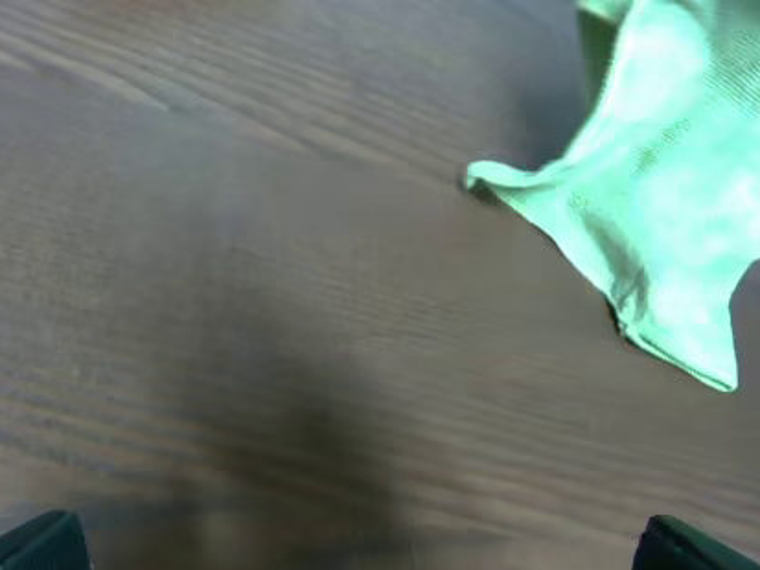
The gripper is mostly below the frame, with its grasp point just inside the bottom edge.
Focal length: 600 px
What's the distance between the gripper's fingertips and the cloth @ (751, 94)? ~0.297 metres
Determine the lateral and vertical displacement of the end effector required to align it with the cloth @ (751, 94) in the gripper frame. 0.186 metres right, 0.050 metres up
